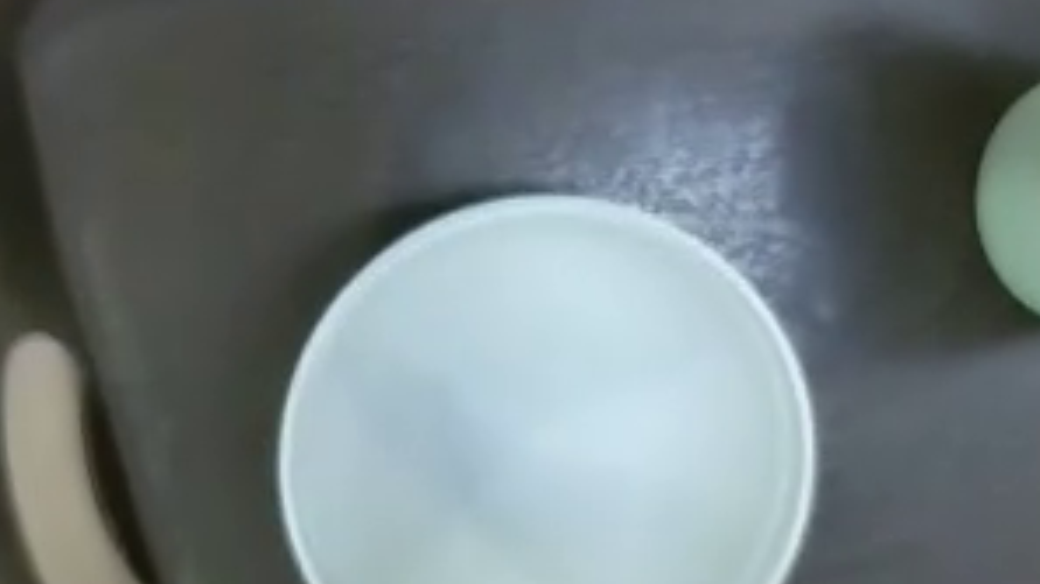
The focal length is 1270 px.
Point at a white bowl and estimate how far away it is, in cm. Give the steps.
Location: (544, 459)
Opposite edges: (278, 463), (814, 463)
Apparent span = 814 - 278 = 536 px
Physical span ≈ 12.5 cm
Depth = focal length · physical span / apparent span = 1270 · 12.5 / 536 = 29.6 cm
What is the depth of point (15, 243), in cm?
28.6
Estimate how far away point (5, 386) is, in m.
0.294
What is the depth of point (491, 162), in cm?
29.7
